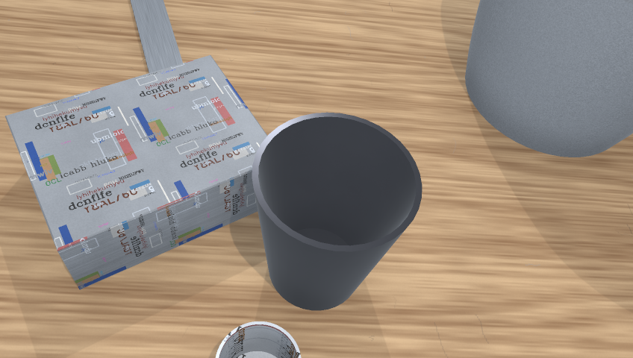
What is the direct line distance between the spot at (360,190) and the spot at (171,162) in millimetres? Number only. 110
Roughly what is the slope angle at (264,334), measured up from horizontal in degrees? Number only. 90
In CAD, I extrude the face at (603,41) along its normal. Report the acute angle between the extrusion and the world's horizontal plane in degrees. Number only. 2
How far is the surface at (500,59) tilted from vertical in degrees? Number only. 7
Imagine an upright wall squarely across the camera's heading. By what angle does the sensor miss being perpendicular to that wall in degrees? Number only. 37
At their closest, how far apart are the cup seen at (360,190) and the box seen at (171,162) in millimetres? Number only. 17
